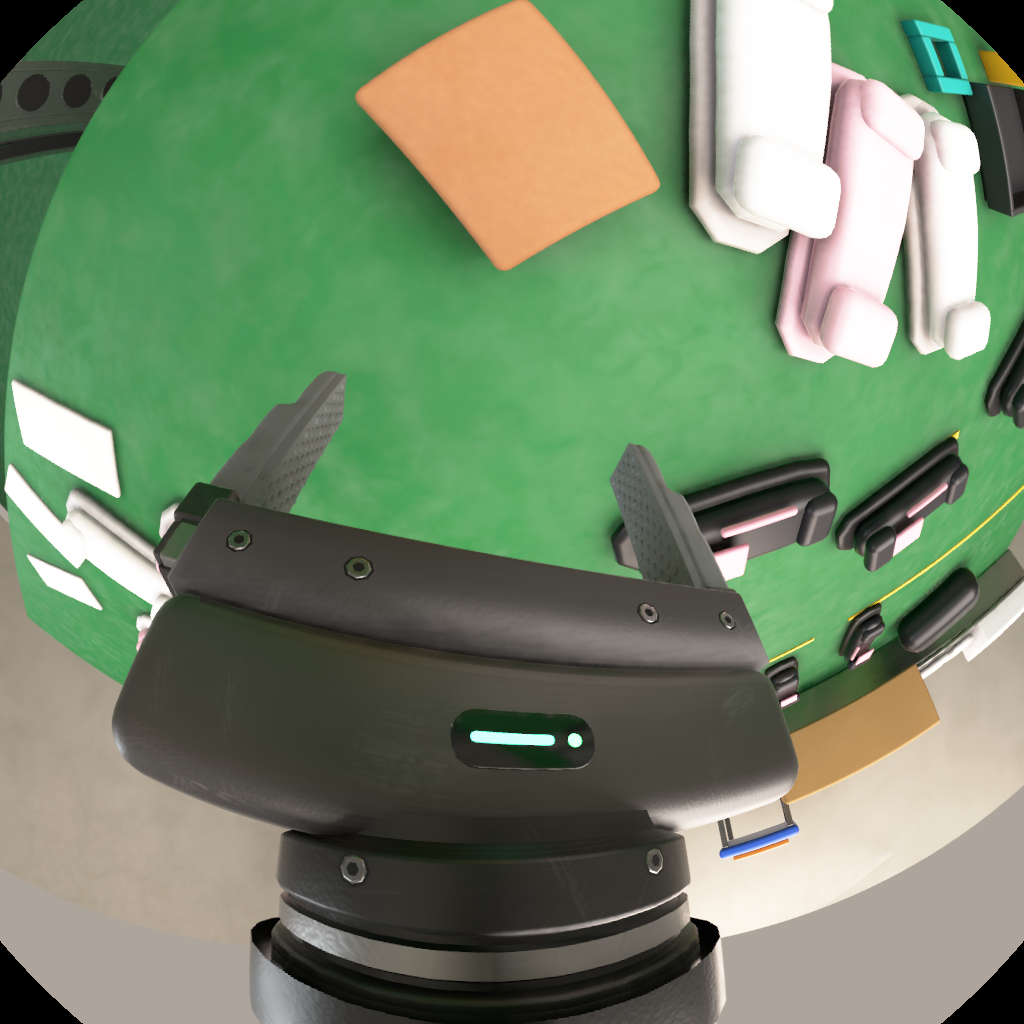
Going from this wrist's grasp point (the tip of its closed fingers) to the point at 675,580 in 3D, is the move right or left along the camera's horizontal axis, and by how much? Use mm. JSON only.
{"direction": "right", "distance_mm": 56}

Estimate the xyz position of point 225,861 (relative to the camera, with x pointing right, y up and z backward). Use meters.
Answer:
(-2.120, -2.586, -1.610)

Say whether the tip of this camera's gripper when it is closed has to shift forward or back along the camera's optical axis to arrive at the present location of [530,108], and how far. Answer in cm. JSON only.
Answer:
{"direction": "back", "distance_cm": 3.1}

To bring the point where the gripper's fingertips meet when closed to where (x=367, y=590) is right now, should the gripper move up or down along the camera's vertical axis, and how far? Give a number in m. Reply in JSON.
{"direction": "down", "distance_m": 0.043}

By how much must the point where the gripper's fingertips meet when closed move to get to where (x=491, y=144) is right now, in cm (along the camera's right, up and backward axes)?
(0.0, 13.8, 1.8)

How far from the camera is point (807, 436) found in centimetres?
34.7

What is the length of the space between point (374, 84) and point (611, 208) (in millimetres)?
134

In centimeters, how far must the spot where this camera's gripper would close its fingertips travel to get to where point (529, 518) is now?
26.1

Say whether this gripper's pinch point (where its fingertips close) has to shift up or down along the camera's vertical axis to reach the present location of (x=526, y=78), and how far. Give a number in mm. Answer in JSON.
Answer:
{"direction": "up", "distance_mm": 166}

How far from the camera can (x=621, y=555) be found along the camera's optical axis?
16.63 inches

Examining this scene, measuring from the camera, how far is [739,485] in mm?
368

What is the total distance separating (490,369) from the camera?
29.6cm

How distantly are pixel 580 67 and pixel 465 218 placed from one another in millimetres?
101

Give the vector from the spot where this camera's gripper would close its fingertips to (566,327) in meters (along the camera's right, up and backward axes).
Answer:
(0.050, 0.105, -0.126)

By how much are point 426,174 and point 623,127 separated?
0.098 m

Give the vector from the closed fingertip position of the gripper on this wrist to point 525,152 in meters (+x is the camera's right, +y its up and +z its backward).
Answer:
(0.015, 0.136, 0.014)

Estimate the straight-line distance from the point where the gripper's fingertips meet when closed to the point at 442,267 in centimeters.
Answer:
16.8

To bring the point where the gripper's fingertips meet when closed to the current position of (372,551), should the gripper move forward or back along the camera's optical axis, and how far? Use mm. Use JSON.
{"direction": "back", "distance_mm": 88}

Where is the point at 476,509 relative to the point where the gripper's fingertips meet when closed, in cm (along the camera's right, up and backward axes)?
(-2.6, -2.9, -24.4)

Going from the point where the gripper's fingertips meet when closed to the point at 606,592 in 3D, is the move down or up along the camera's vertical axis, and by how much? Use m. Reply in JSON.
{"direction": "down", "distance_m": 0.046}
